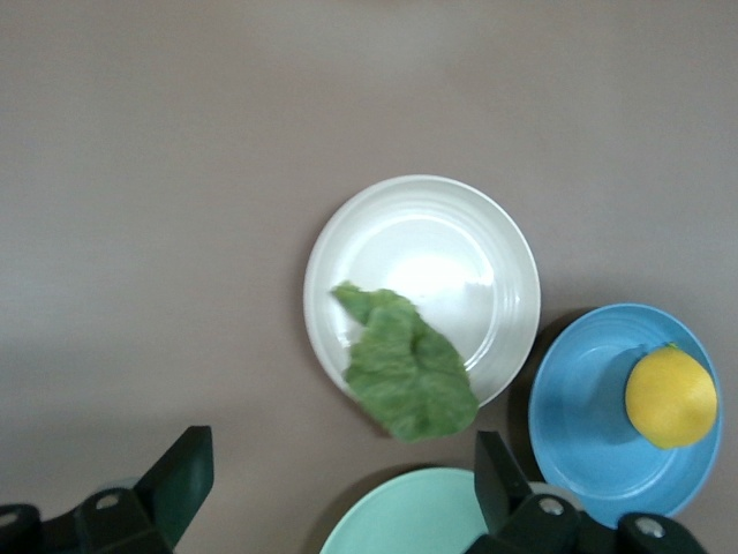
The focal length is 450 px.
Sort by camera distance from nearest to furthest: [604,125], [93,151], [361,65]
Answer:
[93,151]
[361,65]
[604,125]

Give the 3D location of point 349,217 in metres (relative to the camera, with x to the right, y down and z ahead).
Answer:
(-0.018, -0.051, 0.353)

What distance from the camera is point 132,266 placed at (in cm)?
33.3

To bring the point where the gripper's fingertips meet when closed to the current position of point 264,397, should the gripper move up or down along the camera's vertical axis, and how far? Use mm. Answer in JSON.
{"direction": "down", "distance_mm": 27}

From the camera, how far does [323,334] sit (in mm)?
349

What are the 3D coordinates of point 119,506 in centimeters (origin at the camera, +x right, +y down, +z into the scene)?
(-5.8, 5.2, 10.2)

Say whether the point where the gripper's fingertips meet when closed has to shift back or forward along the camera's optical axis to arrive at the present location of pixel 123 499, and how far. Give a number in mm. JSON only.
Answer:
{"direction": "back", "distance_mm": 60}

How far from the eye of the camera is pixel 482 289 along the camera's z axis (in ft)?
1.259

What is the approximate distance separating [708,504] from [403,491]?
1.002ft

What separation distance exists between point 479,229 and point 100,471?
1.130 ft

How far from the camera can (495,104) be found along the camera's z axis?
0.403 metres

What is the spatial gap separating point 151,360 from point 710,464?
1.552ft

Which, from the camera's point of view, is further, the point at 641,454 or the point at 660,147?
the point at 660,147

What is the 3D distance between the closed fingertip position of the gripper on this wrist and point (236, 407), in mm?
203

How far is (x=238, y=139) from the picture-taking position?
1.165 feet

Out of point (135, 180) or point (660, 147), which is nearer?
point (135, 180)

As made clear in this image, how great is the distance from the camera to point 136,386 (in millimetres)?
327

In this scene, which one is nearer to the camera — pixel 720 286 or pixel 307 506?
pixel 307 506

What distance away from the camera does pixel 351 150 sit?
37.3 centimetres

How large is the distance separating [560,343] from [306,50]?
326mm

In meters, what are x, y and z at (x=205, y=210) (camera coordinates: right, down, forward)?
(-0.130, -0.055, 0.346)

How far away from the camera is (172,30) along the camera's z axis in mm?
351

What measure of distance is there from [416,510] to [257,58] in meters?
0.387

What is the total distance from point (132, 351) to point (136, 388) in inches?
1.08

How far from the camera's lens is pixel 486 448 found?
0.444 feet

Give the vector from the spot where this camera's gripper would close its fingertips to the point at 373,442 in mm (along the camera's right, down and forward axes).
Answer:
(11, 68, 197)

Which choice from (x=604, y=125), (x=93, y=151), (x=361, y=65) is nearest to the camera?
(x=93, y=151)
